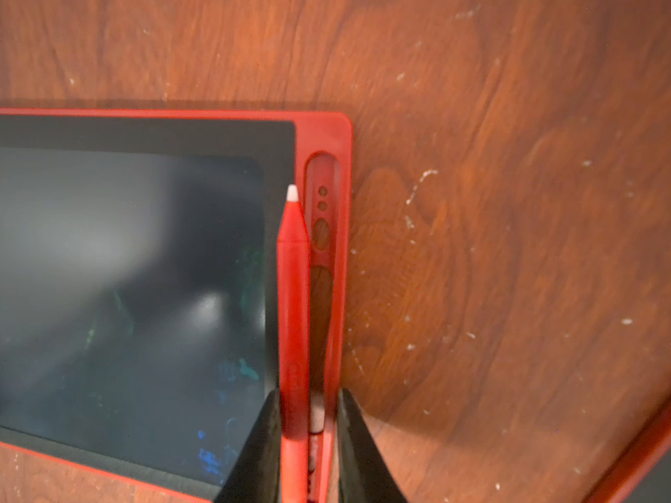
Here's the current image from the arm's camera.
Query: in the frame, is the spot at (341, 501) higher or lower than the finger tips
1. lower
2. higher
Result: 1. lower
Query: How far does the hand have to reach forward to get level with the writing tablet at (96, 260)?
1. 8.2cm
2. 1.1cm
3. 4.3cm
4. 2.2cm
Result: 4. 2.2cm
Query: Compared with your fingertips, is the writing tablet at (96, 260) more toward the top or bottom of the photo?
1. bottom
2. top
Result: 2. top
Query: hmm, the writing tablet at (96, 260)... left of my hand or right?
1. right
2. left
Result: 2. left
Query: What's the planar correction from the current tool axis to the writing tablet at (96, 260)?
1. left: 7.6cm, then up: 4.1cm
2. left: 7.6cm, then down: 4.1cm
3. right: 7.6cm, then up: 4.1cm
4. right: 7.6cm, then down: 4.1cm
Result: 1. left: 7.6cm, then up: 4.1cm
